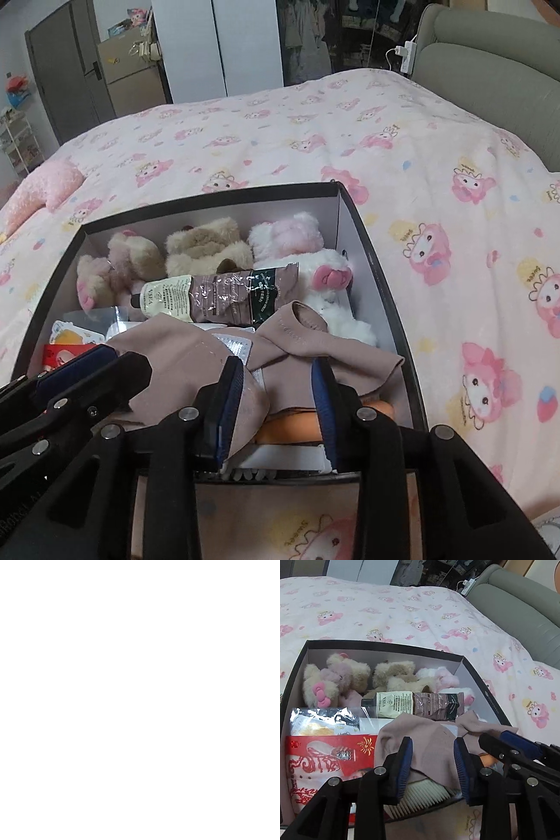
Question: is the white comb at <422, 793> further away than 9.3 in from cam
Reply YES or NO.
Answer: NO

Question: How far away does the mauve cloth at <432, 740> sit from the point where this was shot? Answer in inches. Roughly is fine.
Answer: 6

Question: Is the camera closer to the red packet at <325, 755> than to the pink printed bedspread at <407, 612>? Reply YES or NO.
Answer: YES

